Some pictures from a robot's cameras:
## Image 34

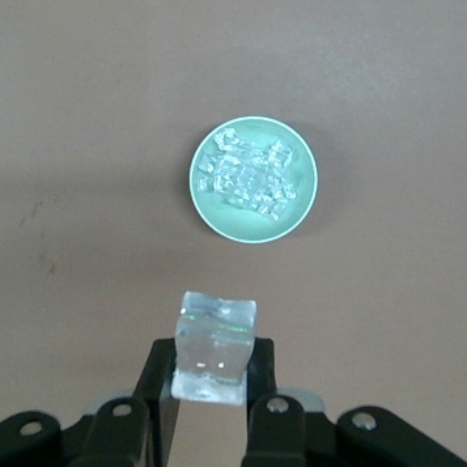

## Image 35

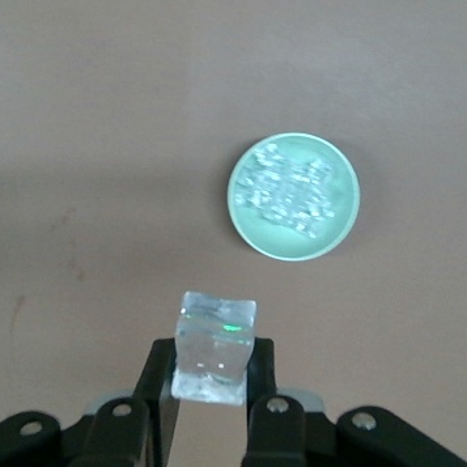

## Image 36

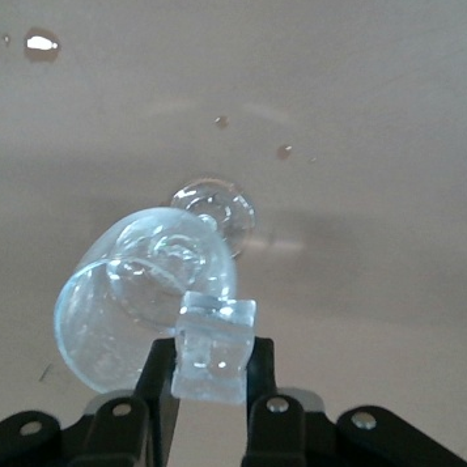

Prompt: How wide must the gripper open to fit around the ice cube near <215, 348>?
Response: 2.2 cm

